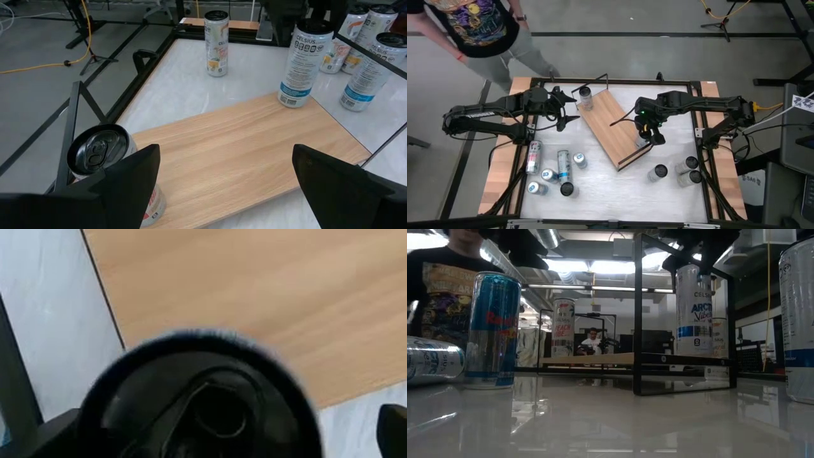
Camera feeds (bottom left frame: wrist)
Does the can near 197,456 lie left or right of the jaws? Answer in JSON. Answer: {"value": "left"}
